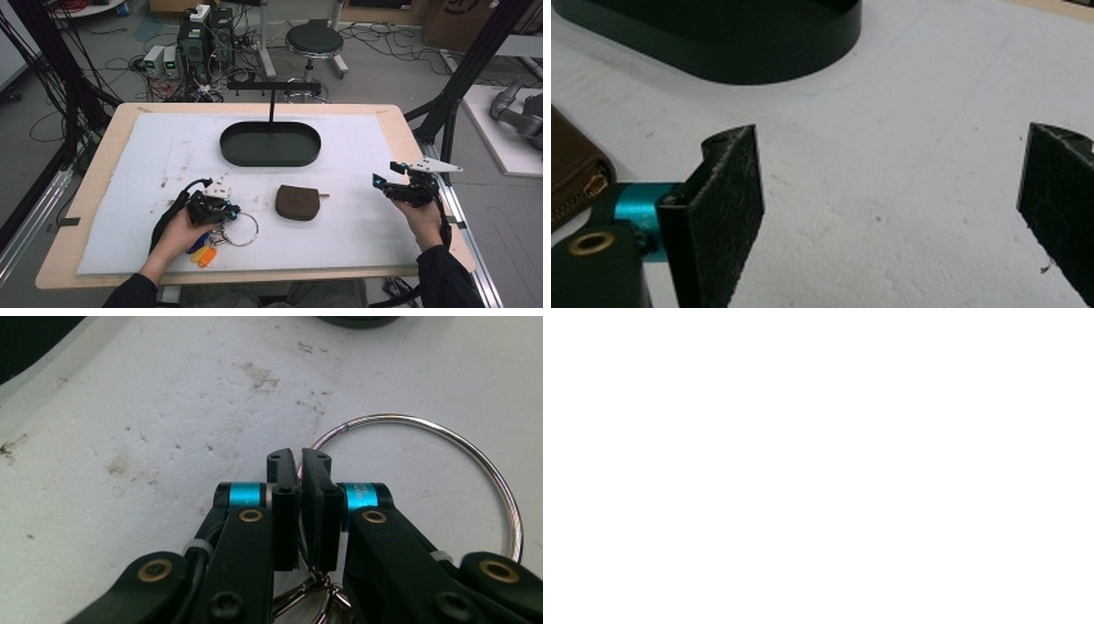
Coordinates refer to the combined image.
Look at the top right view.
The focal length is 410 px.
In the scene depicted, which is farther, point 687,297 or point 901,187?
point 901,187

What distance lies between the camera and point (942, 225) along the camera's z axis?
193 millimetres

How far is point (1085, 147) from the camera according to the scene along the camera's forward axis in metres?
0.087

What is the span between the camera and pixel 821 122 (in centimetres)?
25.1

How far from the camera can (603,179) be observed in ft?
0.684

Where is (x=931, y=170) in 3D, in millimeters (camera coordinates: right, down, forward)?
(59, 9, 218)

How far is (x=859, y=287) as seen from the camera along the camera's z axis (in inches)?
6.83

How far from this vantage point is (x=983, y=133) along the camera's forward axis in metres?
0.236

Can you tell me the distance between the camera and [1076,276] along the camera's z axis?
8.3 centimetres

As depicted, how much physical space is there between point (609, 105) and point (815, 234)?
0.552 feet

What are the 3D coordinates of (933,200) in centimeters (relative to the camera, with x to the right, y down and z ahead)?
(5.6, 2.3, 20.3)

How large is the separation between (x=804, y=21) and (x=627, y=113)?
150 millimetres

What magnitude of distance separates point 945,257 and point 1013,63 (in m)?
0.172

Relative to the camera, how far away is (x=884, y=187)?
212 millimetres

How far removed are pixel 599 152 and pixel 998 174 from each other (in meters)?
0.201

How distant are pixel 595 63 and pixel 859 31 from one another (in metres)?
0.190

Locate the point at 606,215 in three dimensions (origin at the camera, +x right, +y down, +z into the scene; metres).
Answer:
(-0.042, 0.012, 0.085)

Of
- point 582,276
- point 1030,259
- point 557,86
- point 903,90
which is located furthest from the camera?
point 557,86

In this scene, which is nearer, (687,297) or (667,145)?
(687,297)

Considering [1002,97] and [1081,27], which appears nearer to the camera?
[1002,97]

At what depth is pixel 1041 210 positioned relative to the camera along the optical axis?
9.6 cm

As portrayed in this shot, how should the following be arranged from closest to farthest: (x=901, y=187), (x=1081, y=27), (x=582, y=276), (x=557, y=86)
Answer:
1. (x=582, y=276)
2. (x=901, y=187)
3. (x=557, y=86)
4. (x=1081, y=27)

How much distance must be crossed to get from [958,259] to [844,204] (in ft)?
0.200
